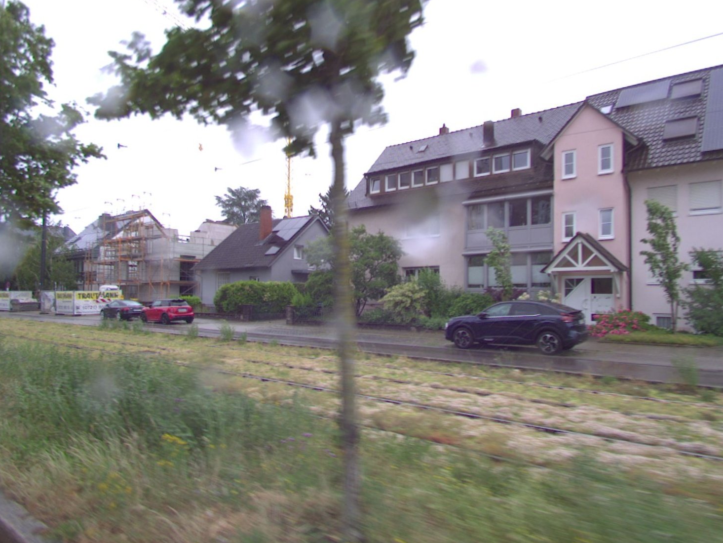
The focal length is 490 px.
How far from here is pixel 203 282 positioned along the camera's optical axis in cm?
4064

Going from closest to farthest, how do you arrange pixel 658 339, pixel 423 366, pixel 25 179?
pixel 25 179 → pixel 423 366 → pixel 658 339

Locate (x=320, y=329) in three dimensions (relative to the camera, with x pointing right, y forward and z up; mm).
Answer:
(-2152, 25204, -2903)

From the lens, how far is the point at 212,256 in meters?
41.7

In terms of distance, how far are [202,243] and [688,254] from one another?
45.2m

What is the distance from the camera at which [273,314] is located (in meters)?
31.4

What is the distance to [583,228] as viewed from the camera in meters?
22.0

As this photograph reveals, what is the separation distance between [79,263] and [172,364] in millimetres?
52468

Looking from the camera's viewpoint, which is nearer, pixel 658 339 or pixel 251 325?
pixel 658 339

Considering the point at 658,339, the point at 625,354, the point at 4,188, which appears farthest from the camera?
the point at 658,339

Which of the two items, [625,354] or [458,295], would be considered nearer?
[625,354]

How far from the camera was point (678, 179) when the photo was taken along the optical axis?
2062cm

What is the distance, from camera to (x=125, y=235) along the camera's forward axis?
49.8 m

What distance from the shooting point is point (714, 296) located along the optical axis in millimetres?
18475

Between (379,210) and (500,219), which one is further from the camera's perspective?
(379,210)

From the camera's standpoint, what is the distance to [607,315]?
19071 millimetres

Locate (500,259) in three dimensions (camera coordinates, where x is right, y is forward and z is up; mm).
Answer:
(5938, 21479, 515)

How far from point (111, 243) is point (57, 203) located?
1775 inches

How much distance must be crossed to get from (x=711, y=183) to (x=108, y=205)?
4915 cm

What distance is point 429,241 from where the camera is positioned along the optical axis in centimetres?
2754

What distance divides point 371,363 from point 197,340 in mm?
8045

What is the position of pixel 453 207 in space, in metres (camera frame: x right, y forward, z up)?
(4.90, 26.67, 3.30)

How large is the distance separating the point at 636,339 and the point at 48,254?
59804 mm
